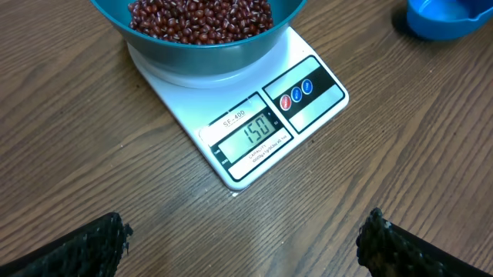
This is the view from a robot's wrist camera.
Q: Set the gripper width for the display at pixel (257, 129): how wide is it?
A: About 2.1 centimetres, judging by the image.
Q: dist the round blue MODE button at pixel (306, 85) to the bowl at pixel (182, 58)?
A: 12.8 centimetres
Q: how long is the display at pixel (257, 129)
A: Looks like 5.1 centimetres.
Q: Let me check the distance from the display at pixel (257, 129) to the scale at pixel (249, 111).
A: My estimate is 1.8 centimetres.
